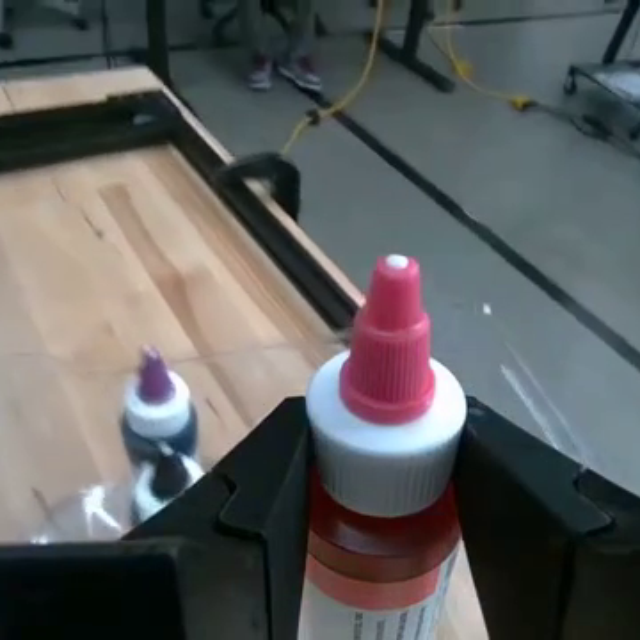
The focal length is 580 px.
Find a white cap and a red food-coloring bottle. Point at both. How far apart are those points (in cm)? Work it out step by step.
White cap: pixel (384, 463), depth ≈ 8.8 cm
Red food-coloring bottle: pixel (384, 399), depth ≈ 8.9 cm
Difference in the image plane ≈ 1.0 cm
Depth difference = 8.9 − 8.8 = 0.1 cm
Straight-line distance = √(difference in the image plane² + depth difference²) = √(1.0² + 0.1²) = 1.0 cm
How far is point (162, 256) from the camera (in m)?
0.46
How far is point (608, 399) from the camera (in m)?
1.53
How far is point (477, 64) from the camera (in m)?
3.05
